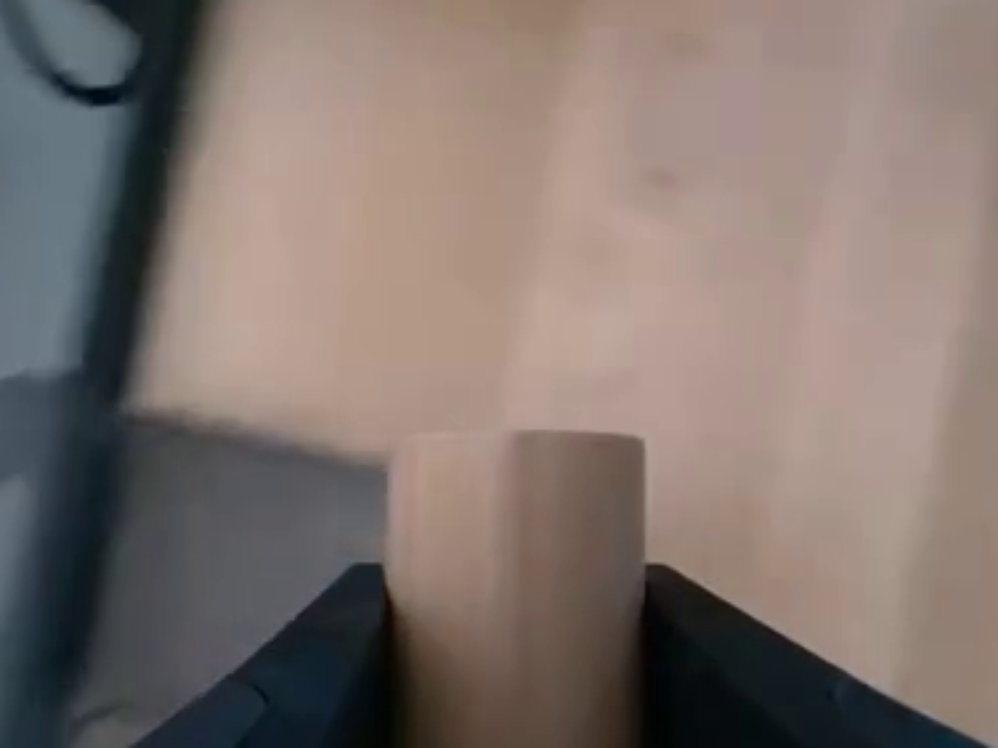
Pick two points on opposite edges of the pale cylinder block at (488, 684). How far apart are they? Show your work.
True size ≈ 2.5 cm
Opposite edges: (396, 684), (638, 684)
Size in the image = 638 - 396 = 242 px
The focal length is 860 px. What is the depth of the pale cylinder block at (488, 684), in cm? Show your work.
Depth = focal length × true size / size in the image = 860 × 2.5 / 242 = 8.9 cm
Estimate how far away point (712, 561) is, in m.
0.290
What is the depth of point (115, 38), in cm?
37.3
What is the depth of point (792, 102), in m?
0.293
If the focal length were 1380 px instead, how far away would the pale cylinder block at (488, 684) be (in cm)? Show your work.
Depth = focal length × true size / size in the image = 1380 × 2.5 / 242 = 14.3 cm
